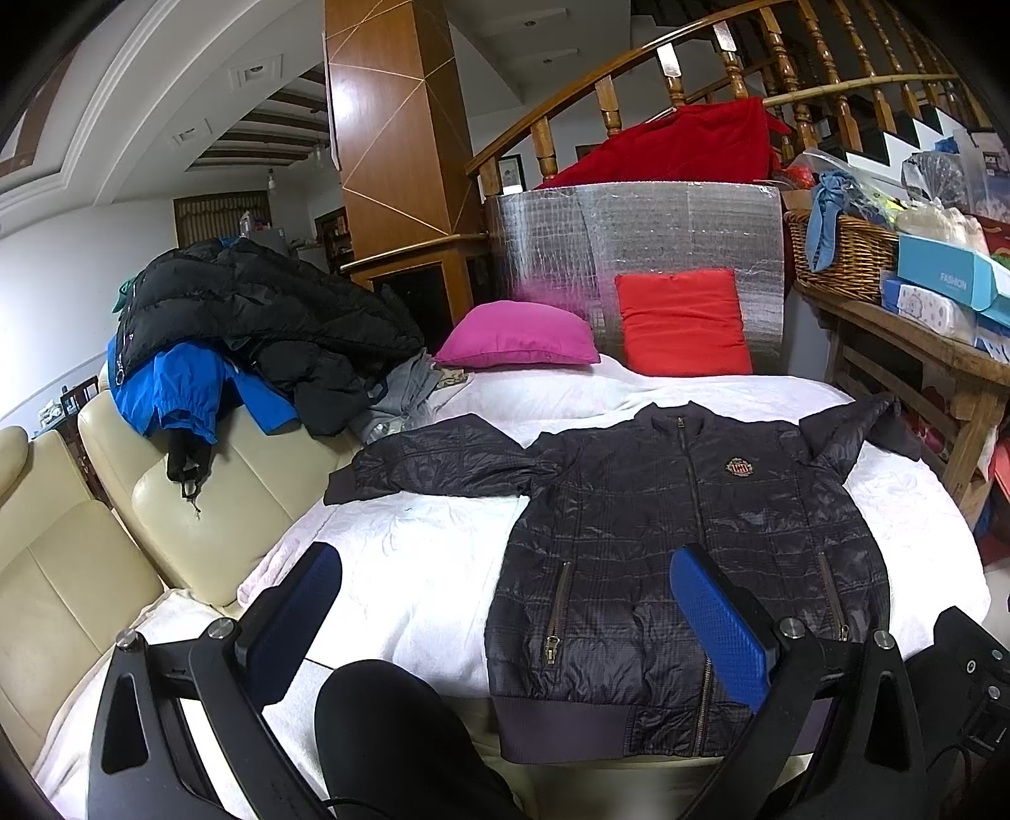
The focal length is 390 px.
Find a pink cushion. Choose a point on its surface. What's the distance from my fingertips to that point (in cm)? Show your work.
Where the fingertips would meet: pixel (501, 533), depth ~ 13.1 cm
Pink cushion: pixel (492, 334), depth ~ 92.4 cm
Ahead = object depth - fingertip depth = 92.4 - 13.1 = 79.3 cm
Right of the fingertips ~ -2.3 cm
Down from the fingertips ~ -27.3 cm
Total distance = sqrt(ahead**2 + right**2 + down**2) = sqrt(79.3**2 + (-2.3)**2 + (-27.3)**2) = 83.9 cm
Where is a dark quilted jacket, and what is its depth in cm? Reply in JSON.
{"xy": [598, 667], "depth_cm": 32.7}
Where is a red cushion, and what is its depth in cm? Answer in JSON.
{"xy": [682, 323], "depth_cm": 105.2}
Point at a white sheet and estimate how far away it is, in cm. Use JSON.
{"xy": [422, 559], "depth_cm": 53.0}
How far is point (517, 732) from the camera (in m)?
0.308
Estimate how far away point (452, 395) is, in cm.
96.3
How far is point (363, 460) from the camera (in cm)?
71.9
